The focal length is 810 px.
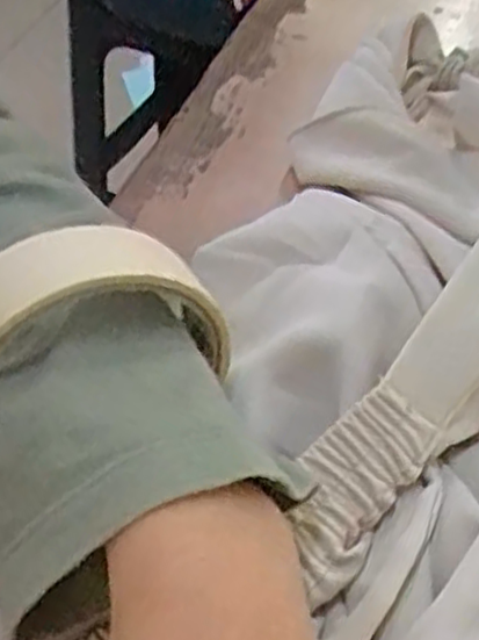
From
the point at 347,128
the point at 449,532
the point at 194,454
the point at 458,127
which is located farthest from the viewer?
the point at 458,127

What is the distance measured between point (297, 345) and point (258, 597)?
0.103m

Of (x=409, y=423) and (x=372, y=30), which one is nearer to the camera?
(x=409, y=423)

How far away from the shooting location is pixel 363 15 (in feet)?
1.432

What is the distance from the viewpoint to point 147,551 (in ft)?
0.572

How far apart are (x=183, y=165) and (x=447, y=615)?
0.780 ft

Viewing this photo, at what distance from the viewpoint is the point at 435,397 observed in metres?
0.245

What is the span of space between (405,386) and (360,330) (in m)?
0.029

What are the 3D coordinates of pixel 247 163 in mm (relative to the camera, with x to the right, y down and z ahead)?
(4, -72, 379)

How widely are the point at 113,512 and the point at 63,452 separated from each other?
0.068 feet

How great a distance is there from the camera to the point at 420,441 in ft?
0.796

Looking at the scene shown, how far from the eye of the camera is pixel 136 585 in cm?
17.3

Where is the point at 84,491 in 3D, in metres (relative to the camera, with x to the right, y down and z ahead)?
(-0.036, 0.040, 0.186)

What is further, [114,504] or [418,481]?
[418,481]

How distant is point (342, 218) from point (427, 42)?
151 millimetres

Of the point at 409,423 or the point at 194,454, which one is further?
the point at 409,423

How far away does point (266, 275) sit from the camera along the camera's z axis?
0.290 m

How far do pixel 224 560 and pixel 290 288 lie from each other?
0.129 meters

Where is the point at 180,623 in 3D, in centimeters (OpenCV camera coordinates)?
(-1.3, 6.4, 16.8)

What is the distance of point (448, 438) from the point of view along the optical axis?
9.93 inches

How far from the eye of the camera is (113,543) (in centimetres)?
17.8

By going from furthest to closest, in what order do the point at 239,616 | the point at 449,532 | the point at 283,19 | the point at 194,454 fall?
1. the point at 283,19
2. the point at 449,532
3. the point at 194,454
4. the point at 239,616

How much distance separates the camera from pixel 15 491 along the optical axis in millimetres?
193
